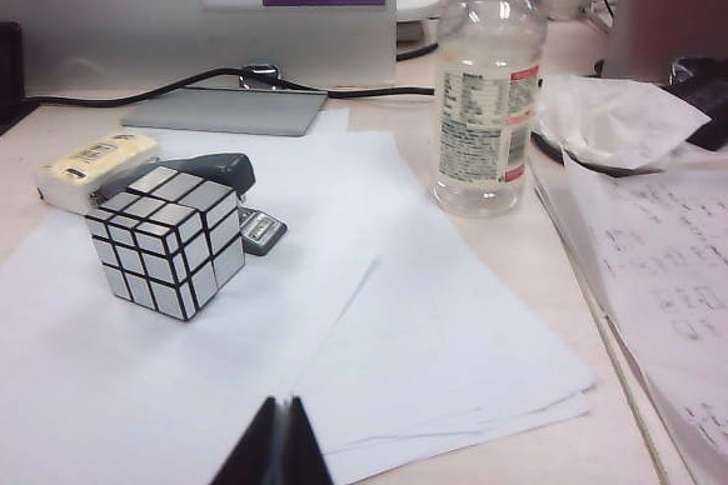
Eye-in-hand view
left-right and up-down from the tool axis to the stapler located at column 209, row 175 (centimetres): 7.1 to the left, then 9.3 down
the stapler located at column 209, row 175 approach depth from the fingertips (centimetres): 23.0
